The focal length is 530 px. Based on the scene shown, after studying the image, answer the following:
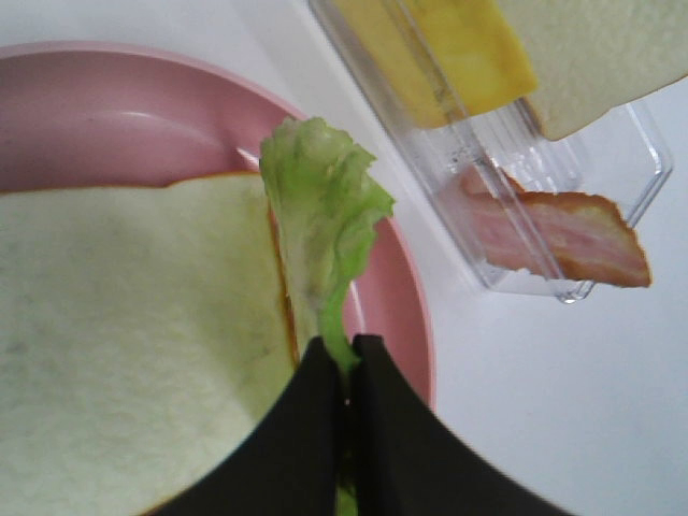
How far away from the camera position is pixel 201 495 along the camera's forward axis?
6.3 cm

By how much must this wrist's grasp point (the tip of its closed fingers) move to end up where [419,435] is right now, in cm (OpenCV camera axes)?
(1.1, -0.2, -4.3)

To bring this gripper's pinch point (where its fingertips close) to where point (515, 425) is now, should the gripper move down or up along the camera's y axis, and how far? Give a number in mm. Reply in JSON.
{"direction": "down", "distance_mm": 68}

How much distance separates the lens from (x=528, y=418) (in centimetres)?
28.5

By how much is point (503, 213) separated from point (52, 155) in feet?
0.589

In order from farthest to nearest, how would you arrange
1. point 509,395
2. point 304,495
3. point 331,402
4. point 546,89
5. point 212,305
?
point 546,89 → point 509,395 → point 212,305 → point 331,402 → point 304,495

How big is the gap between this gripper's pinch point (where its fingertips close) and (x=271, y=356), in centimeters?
6.6

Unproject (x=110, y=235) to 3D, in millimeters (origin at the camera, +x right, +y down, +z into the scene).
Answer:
(-70, 0, 162)

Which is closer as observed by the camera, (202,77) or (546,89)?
(202,77)

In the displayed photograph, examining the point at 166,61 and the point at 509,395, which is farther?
the point at 509,395

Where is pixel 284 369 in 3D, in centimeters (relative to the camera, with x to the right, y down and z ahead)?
(-2.0, 4.6, 18.3)

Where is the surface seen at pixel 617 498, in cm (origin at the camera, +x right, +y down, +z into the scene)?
(16.1, 15.5, 31.4)

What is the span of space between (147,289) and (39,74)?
0.072 m

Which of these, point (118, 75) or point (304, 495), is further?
point (118, 75)

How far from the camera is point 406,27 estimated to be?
0.215m

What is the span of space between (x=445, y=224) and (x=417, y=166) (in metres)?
0.034

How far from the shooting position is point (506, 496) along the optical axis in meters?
0.062

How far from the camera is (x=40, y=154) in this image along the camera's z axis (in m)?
0.174

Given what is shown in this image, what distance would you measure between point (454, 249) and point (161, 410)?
16.8 centimetres

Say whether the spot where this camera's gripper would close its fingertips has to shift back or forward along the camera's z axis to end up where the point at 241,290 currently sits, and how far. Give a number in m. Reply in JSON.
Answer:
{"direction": "forward", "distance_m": 0.059}

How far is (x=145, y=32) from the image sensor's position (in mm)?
207

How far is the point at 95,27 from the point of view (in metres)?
0.198

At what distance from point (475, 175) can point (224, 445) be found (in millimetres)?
151

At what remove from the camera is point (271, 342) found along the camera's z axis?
7.18 inches

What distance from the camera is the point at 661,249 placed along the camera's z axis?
1.266 feet

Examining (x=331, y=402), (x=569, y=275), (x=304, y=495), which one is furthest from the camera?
(x=569, y=275)

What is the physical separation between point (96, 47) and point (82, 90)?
17 millimetres
